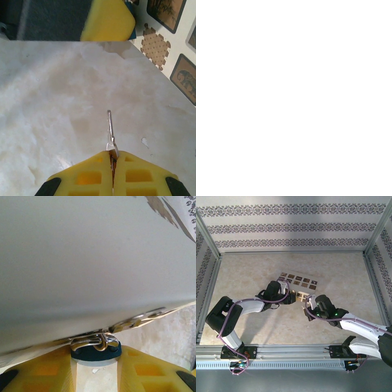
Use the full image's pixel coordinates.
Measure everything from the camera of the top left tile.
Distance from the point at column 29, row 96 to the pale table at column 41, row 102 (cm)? 2.5
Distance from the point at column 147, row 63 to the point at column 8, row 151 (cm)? 21.6
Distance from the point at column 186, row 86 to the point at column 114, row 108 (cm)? 9.1
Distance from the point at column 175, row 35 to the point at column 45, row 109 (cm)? 18.4
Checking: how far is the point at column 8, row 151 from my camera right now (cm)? 22.5
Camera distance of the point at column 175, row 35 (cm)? 9.8
